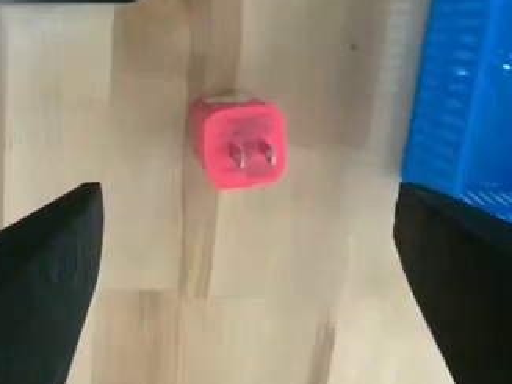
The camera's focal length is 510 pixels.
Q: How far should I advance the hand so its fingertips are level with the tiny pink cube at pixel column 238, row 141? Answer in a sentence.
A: Moving straight along its axis, the tool tip reaches the level of the tiny pink cube at pixel column 238, row 141 after 96 millimetres.
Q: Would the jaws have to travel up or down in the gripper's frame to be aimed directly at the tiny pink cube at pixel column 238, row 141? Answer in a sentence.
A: In the tool frame, pointing straight at the tiny pink cube at pixel column 238, row 141 requires the gripper to move down.
